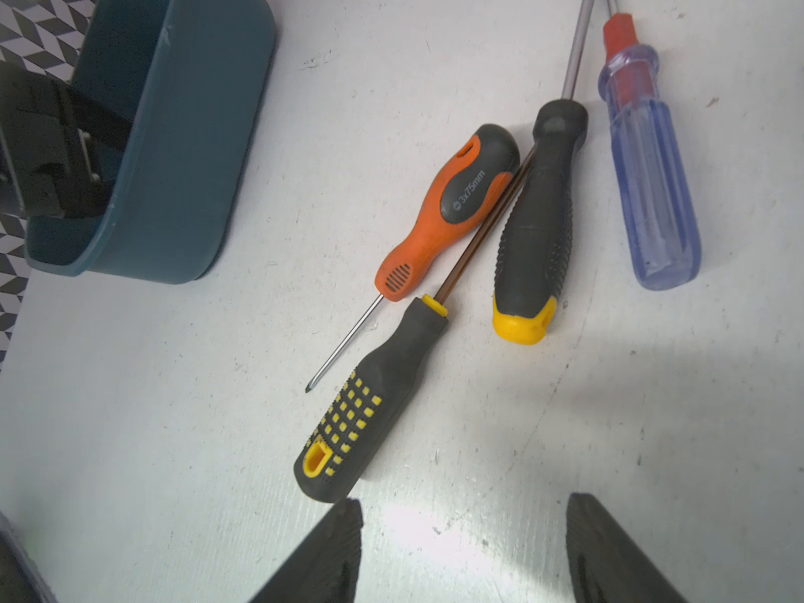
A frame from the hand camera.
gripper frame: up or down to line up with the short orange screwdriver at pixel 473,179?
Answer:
Up
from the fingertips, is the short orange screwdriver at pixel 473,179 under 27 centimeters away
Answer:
Yes
